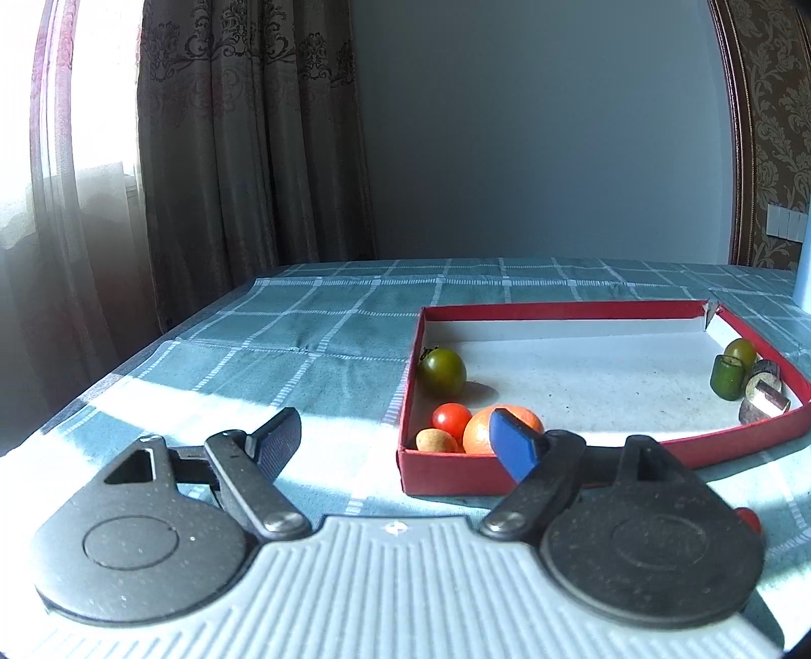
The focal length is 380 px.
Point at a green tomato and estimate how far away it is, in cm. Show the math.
Pixel: (442, 371)
Opposite edges: (416, 366), (465, 379)
Size in the image = √((465 − 416)² + (379 − 366)²) = 51 px
True size ≈ 3.5 cm
Distance = focal length × true size / size in the image = 380 × 3.5 / 51 = 26.1 cm
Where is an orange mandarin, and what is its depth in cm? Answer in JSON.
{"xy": [478, 435], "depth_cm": 18.3}
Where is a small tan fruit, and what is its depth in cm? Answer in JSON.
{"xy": [436, 440], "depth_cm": 18.5}
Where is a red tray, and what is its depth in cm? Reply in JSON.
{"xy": [557, 309], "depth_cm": 32.4}
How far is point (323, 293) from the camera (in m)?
0.507
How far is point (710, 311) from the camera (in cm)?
29.5
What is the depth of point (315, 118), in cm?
104.4
